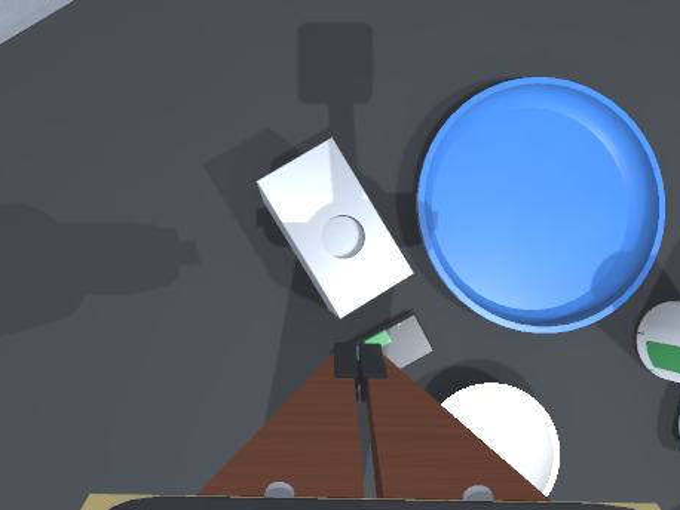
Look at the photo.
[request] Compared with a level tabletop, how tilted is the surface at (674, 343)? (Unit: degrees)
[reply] 90°.
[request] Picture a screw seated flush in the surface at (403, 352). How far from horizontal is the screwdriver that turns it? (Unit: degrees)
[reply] 90°.
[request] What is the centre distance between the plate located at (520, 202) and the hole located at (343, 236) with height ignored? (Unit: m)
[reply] 0.14 meters.
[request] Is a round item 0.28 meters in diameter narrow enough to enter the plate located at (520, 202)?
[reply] No.
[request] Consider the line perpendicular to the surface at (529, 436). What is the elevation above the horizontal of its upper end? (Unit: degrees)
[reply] 39°.
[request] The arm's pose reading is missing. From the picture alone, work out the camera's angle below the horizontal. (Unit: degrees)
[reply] 84°.
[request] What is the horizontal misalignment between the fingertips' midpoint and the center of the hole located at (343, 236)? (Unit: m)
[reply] 0.04 meters.
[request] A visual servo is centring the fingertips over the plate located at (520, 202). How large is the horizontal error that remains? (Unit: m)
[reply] 0.16 meters.
